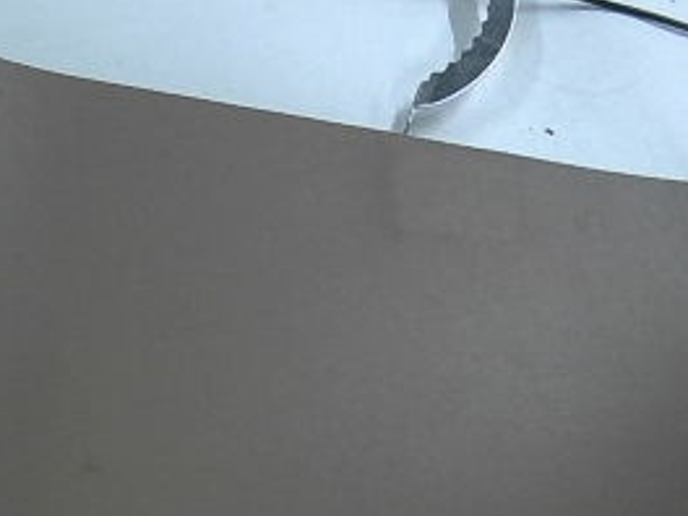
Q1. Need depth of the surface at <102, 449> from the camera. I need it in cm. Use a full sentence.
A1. The distance from the camera to the surface at <102, 449> comes out to 30.5 centimetres.

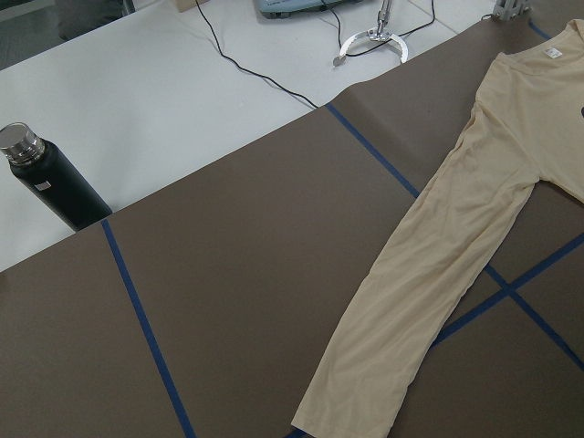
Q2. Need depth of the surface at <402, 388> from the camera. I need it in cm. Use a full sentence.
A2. The distance from the camera to the surface at <402, 388> comes out to 46.5 centimetres.

